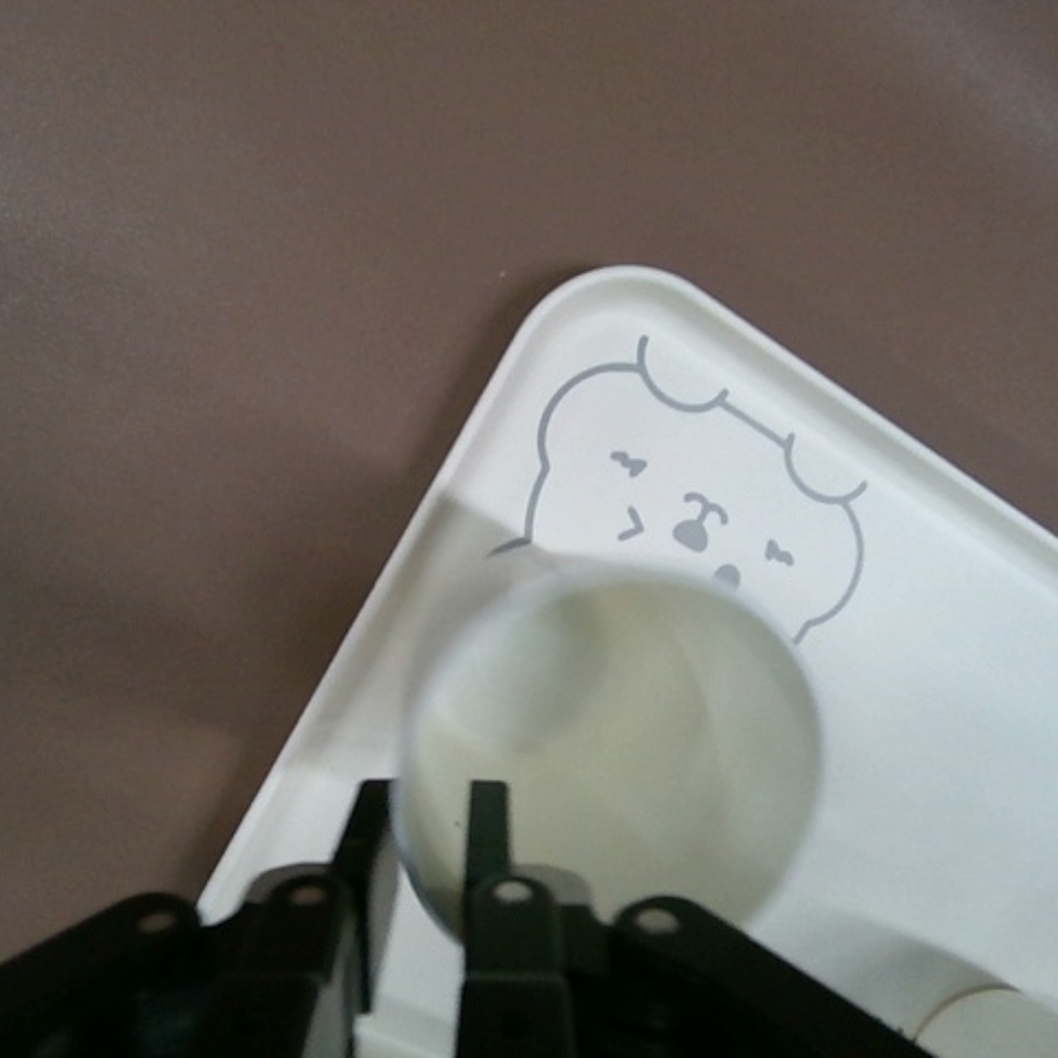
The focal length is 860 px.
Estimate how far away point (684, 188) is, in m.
0.221
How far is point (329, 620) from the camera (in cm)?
21.5
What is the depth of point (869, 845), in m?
0.250
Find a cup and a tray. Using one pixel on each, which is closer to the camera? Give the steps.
Cup: pixel (644, 715), depth ≈ 20.2 cm
Tray: pixel (1001, 684), depth ≈ 25.3 cm
Comparison: 20.2 < 25.3
Closer to the camera: cup
